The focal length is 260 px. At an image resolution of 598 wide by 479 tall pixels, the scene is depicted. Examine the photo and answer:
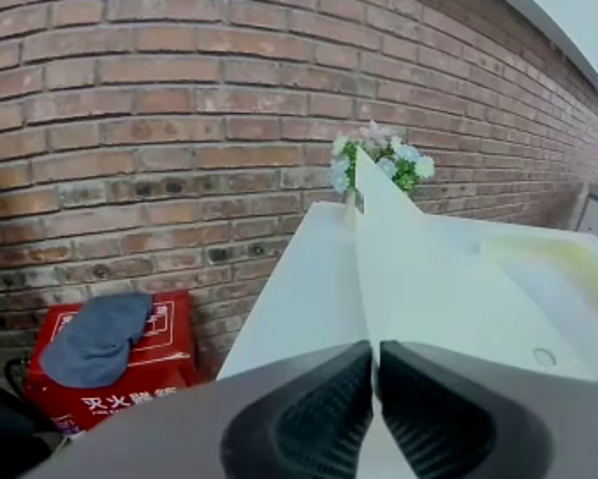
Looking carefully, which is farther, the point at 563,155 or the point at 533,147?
the point at 563,155

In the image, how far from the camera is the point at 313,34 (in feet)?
1.616

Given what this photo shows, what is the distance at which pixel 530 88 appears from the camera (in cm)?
74.4

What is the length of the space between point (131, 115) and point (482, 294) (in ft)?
2.258

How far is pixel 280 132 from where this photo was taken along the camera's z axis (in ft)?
1.901

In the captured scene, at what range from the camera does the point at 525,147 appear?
34.84 inches

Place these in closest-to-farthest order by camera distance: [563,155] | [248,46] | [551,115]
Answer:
[248,46]
[551,115]
[563,155]

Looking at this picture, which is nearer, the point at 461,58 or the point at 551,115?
the point at 461,58

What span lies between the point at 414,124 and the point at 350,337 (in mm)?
650

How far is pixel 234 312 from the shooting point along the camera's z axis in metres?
0.756

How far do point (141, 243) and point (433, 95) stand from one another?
2.829 feet

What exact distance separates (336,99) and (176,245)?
0.507 m

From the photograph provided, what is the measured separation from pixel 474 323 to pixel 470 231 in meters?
0.303

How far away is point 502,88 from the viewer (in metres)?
0.701

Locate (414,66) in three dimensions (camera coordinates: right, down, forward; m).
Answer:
(0.293, -0.475, 0.584)

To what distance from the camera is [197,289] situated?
68.8 centimetres

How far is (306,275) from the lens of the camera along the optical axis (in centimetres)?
36.9

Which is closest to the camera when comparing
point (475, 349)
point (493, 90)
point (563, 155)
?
point (475, 349)

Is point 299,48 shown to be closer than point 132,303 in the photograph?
Yes

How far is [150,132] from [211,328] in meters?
0.523

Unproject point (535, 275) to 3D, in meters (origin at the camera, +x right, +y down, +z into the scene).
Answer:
(0.386, 0.071, 0.330)

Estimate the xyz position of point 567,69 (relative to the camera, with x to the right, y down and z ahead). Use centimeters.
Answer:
(134.8, -89.4, 76.0)

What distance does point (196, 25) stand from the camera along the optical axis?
43.0 cm
